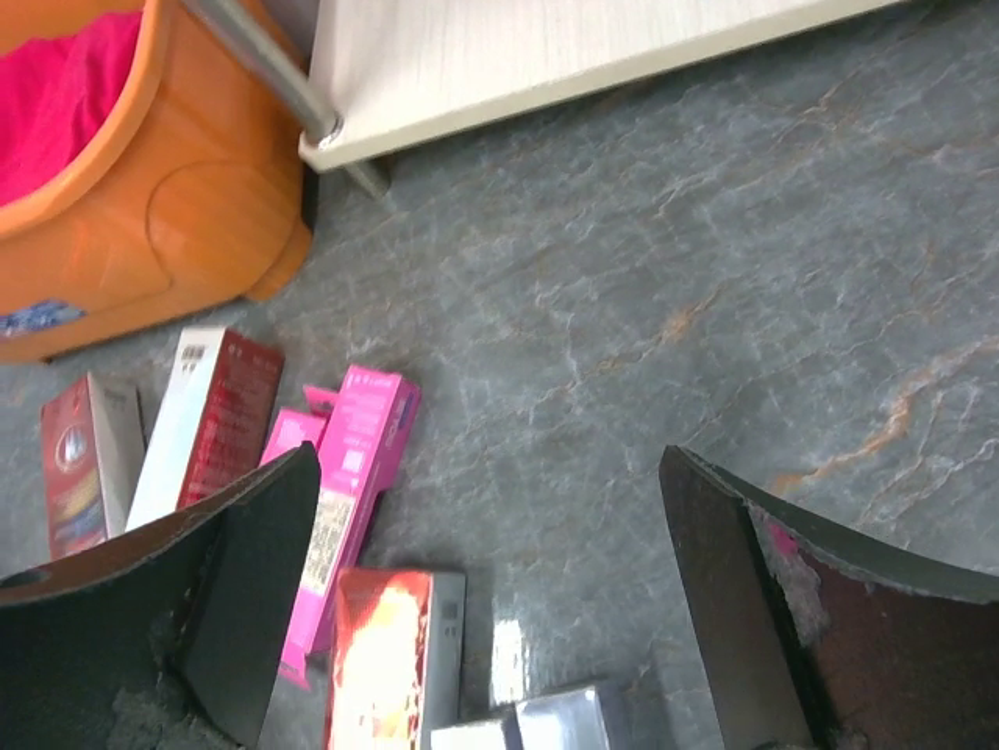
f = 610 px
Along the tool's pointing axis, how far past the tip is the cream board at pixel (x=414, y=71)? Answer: 318 mm
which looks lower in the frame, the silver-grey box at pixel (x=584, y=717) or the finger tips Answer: the silver-grey box at pixel (x=584, y=717)
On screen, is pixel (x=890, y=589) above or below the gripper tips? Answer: below
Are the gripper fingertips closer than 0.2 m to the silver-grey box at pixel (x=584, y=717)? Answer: yes
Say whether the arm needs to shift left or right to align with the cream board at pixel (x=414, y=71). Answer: left
